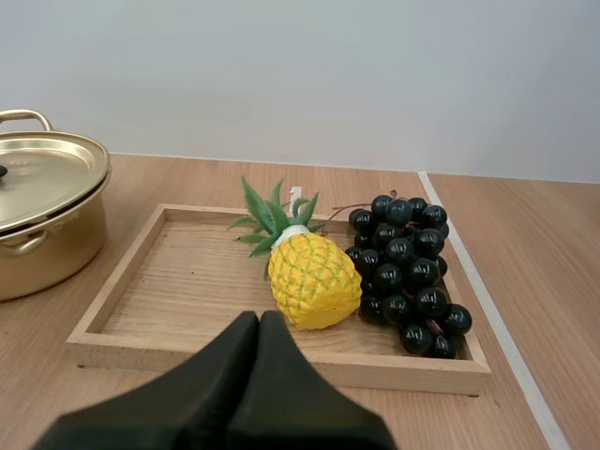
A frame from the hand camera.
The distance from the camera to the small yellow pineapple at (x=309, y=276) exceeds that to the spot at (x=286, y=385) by 158 mm.
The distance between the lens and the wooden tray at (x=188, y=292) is 280 mm.
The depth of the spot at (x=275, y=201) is 304 mm.
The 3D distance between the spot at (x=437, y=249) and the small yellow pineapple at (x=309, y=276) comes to 103 mm.
